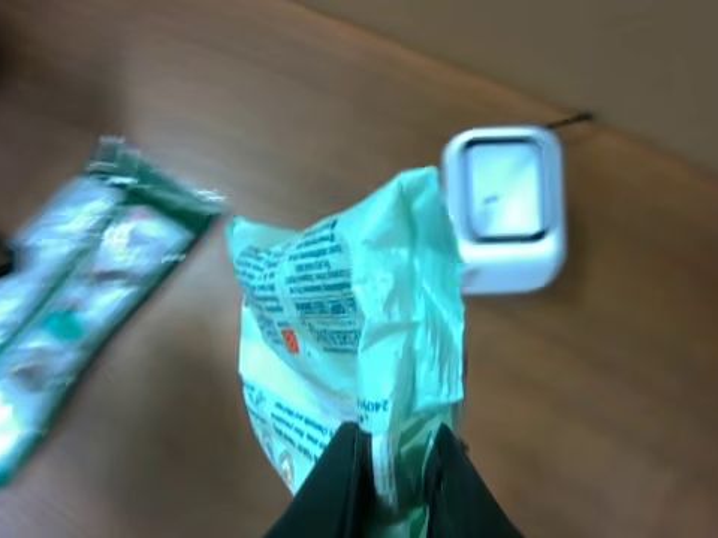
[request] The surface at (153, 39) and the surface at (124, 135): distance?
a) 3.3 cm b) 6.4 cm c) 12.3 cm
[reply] c)
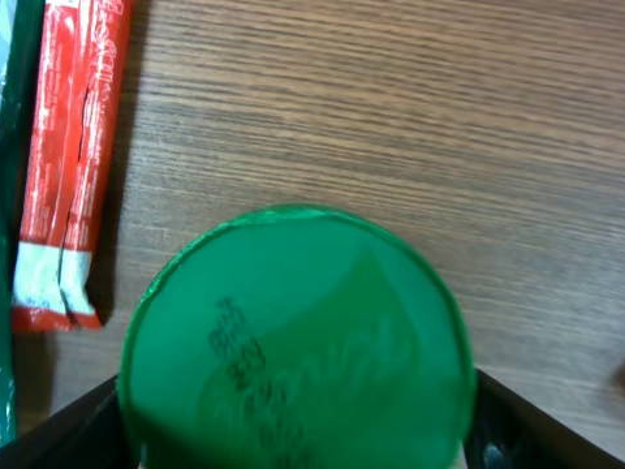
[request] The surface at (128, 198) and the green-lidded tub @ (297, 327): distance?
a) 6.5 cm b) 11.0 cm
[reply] b)
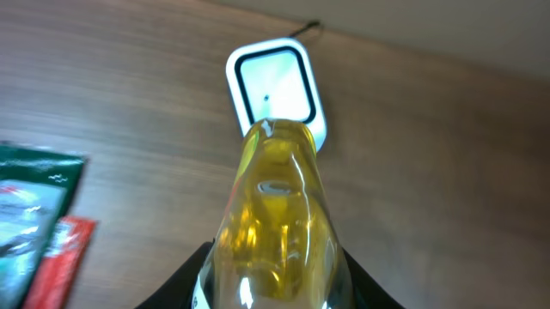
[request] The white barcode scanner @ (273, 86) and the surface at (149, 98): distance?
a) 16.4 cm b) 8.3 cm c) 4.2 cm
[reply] a)
